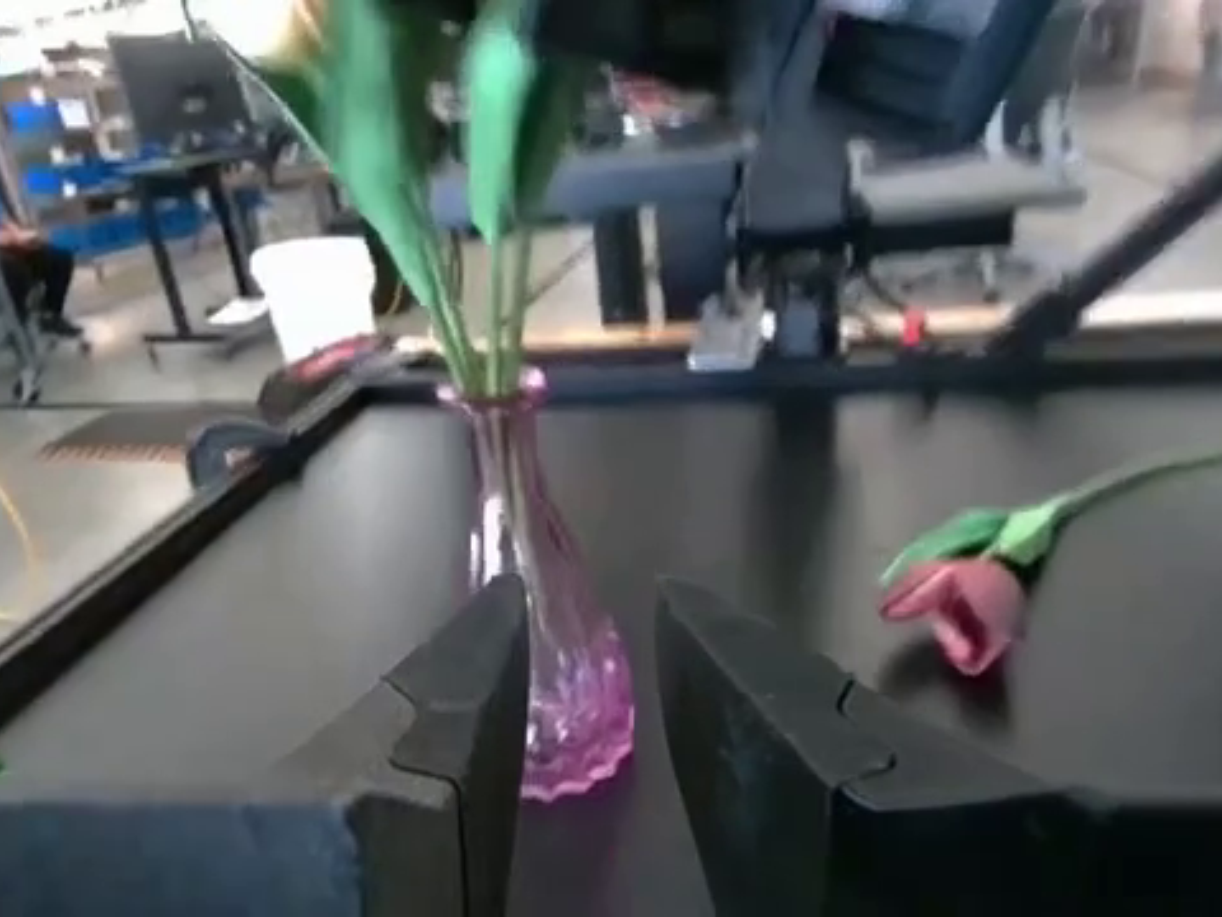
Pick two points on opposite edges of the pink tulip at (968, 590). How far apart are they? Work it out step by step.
Real size ≈ 3.9 cm
Edges: (934, 638), (991, 559)
Size in the image = √((991 - 934)² + (638 - 559)²) = 97 px
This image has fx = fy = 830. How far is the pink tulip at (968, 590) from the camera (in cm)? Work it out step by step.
Distance = focal length × real size / size in the image = 830 × 3.9 / 97 = 33.4 cm
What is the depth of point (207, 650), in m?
0.406
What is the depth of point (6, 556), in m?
2.404
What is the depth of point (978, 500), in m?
0.430
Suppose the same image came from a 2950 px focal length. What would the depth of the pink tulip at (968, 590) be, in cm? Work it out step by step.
Distance = focal length × real size / size in the image = 2950 × 3.9 / 97 = 118.6 cm
